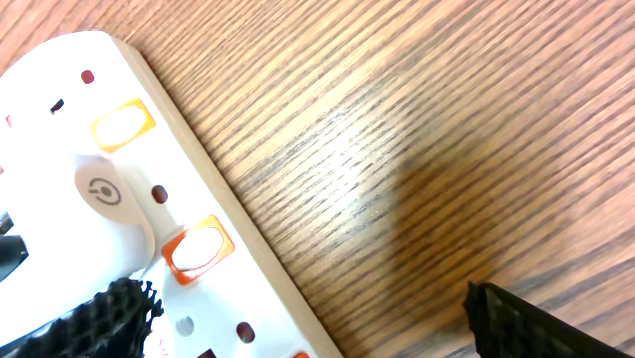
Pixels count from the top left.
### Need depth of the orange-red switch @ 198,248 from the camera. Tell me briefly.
Around 109 millimeters.

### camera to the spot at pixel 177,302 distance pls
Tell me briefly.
Close to 108 millimeters.

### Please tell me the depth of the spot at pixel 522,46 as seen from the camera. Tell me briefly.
About 110 millimeters.

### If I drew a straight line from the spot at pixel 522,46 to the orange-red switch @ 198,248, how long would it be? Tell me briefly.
~129 millimeters

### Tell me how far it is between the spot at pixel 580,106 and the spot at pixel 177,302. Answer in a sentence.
I get 147 millimeters.

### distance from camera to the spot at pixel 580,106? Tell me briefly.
Roughly 105 millimeters from the viewpoint.

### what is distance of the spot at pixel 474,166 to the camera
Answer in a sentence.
The camera is 112 millimeters from the spot at pixel 474,166.

